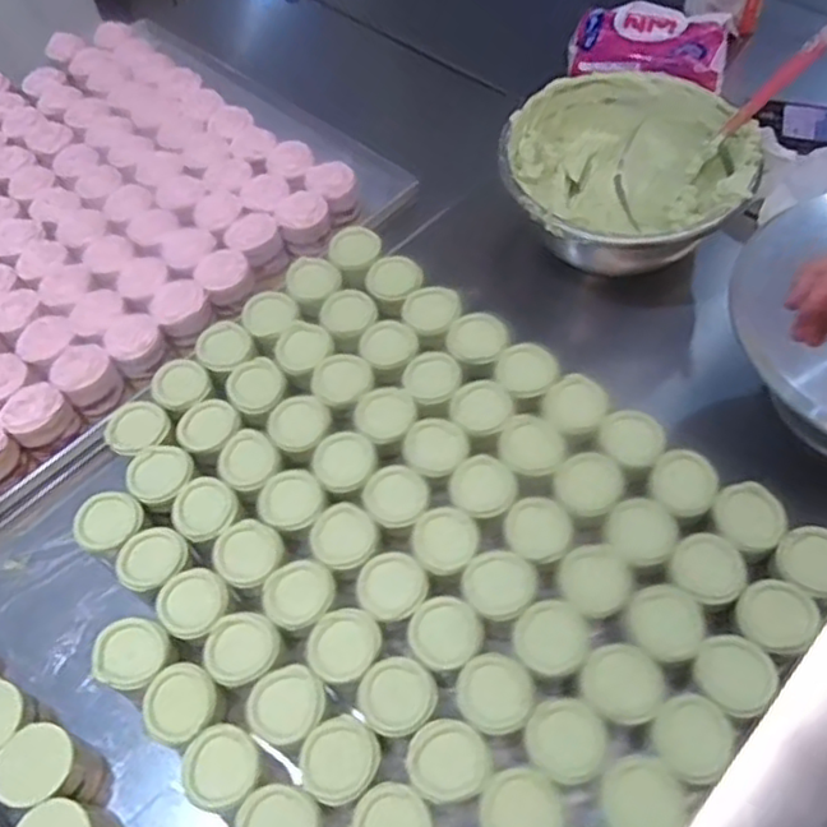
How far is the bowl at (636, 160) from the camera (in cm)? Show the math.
Endpoints: (500, 172), (762, 172)
Real size ≈ 29.1 cm
Apparent size = 762 - 500 = 262 px
Focal length ≈ 770 px
Distance = focal length × real size / apparent size = 770 × 29.1 / 262 = 85.5 cm
